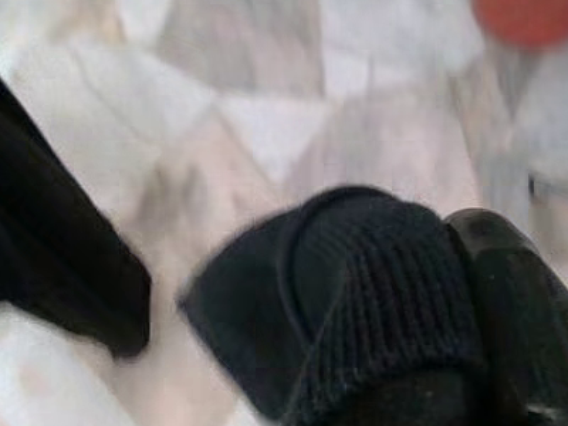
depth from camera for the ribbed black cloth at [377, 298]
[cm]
6.2
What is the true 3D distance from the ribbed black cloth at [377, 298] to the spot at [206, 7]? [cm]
102.0
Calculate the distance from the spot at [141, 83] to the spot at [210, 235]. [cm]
29.4
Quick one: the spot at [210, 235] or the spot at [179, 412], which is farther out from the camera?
spot at [210, 235]
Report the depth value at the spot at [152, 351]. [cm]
75.5
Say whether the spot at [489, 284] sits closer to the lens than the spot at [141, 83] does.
Yes
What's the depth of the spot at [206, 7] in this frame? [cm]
100.9
